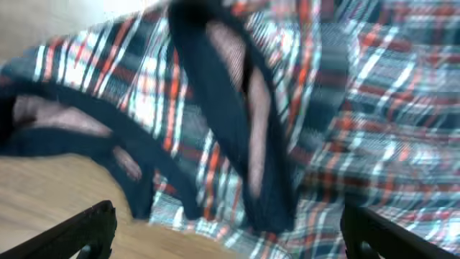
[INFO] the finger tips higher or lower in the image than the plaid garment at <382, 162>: lower
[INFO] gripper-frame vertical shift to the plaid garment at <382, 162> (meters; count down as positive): 0.040
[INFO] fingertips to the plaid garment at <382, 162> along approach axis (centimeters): 9.5
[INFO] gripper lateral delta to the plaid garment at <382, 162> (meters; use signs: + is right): 0.131
